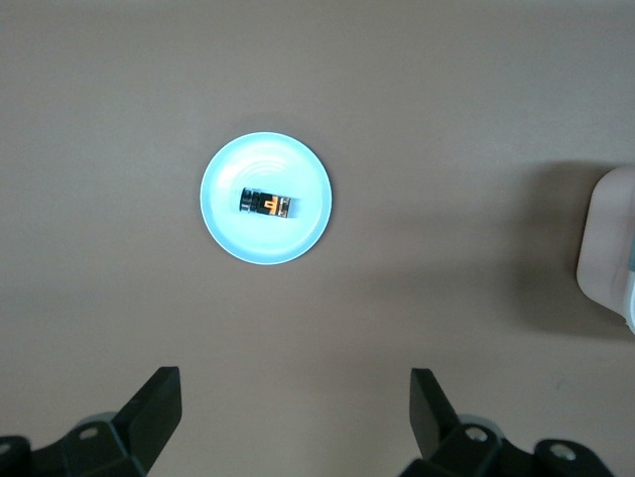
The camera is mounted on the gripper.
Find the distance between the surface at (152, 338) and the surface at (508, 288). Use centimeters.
About 54.5 cm apart.
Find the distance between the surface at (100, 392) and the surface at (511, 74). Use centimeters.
About 77.7 cm apart.
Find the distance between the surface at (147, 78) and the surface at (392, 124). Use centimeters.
About 35.1 cm apart.
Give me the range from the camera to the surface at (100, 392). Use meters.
0.613 m.
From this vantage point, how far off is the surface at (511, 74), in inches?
Somewhere near 21.2 in.
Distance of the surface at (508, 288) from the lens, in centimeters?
I'd say 57.7 cm.
